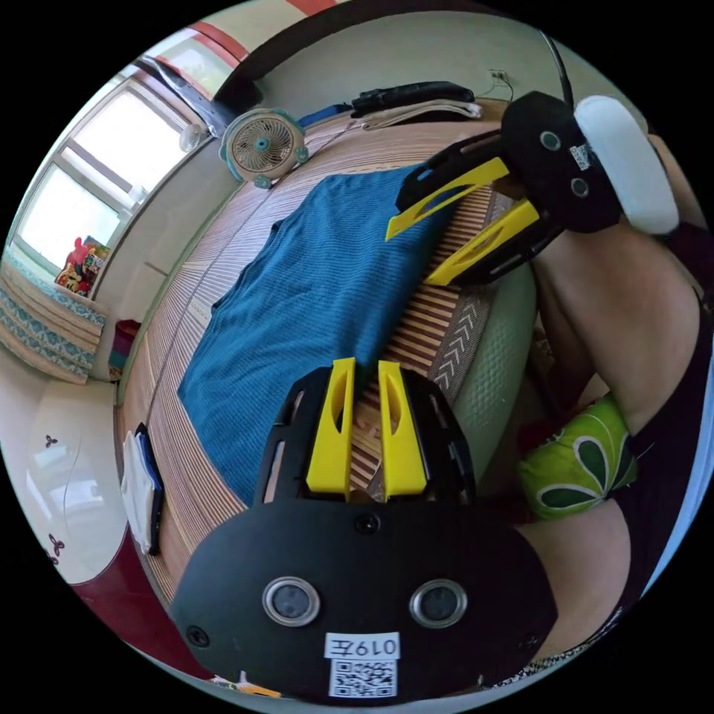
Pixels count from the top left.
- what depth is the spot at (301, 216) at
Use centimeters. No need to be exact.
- 46 centimeters.
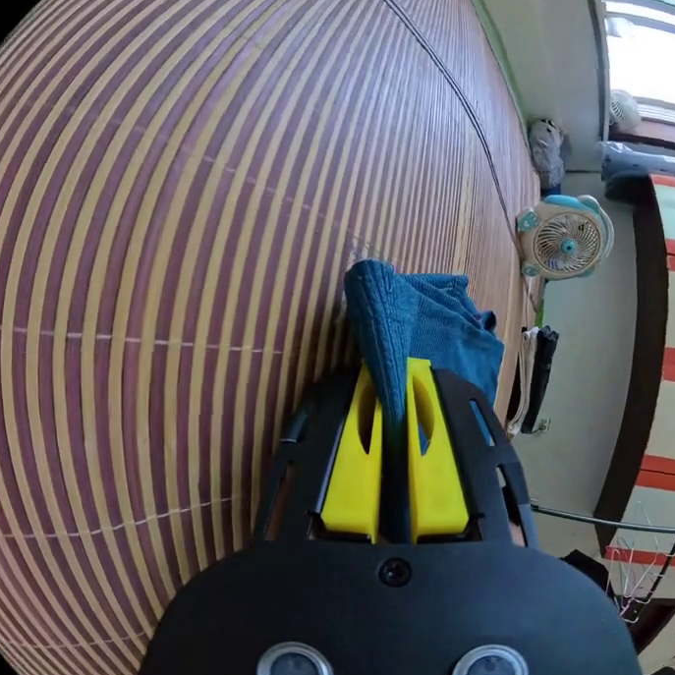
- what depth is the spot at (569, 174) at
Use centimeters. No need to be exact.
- 182 centimeters.
